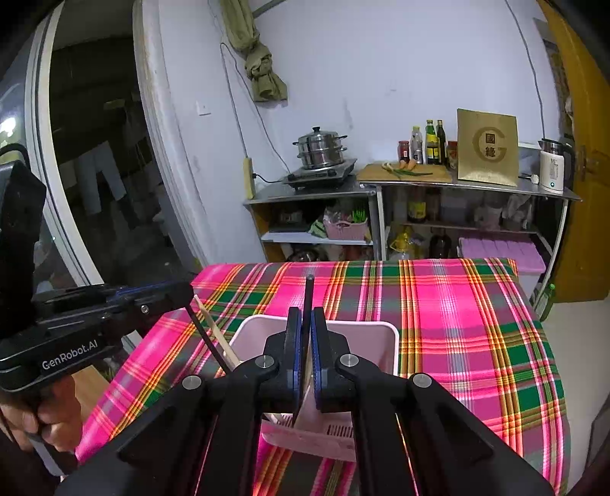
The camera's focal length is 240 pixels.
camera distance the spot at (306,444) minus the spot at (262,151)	-3.9 feet.
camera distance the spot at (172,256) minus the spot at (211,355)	7.0 feet.
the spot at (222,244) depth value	4.0 feet.
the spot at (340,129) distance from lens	4.3 feet.
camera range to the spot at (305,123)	4.5 feet.
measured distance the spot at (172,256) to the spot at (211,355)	8.4 feet.
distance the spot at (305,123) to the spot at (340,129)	0.8 feet.
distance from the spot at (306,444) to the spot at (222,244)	3.8 feet.
